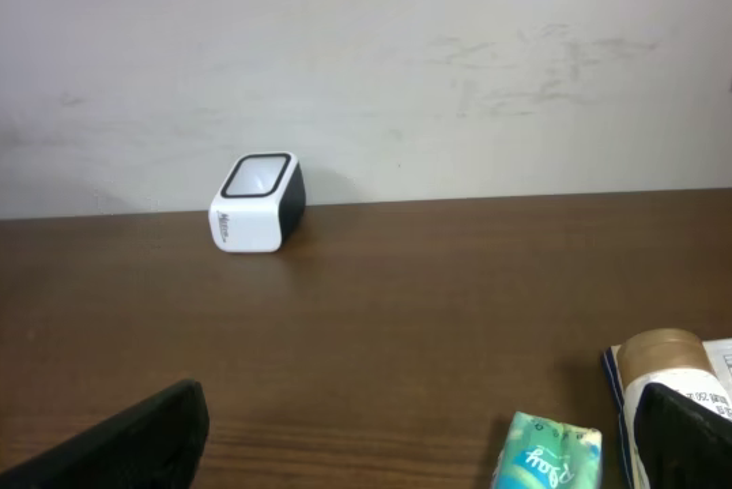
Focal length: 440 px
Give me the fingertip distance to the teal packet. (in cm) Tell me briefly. The gap between the jaw tips and the teal packet is about 17.4 cm.
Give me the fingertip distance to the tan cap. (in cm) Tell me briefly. The gap between the jaw tips and the tan cap is about 20.9 cm.
